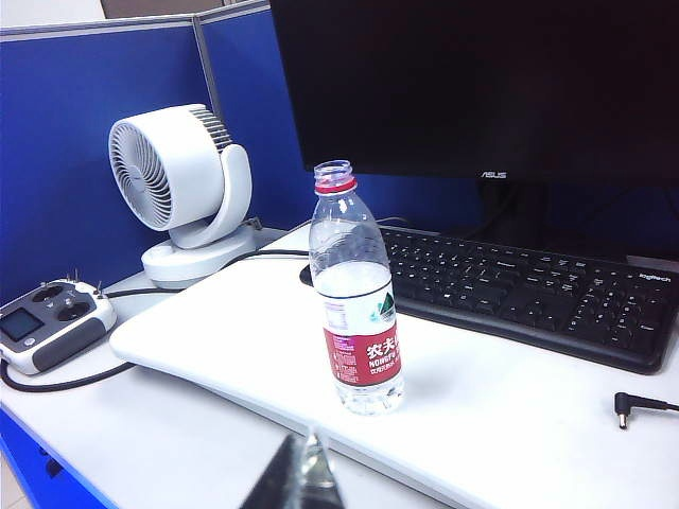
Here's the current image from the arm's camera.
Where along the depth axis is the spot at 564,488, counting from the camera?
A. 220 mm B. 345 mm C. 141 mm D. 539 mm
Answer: B. 345 mm
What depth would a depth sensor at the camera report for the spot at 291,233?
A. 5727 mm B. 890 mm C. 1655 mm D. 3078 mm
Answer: B. 890 mm
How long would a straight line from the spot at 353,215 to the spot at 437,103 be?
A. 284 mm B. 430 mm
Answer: A. 284 mm
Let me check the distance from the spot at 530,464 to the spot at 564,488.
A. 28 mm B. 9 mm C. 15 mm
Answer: A. 28 mm
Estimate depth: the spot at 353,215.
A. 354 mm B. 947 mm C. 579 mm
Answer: A. 354 mm
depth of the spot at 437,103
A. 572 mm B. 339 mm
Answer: A. 572 mm
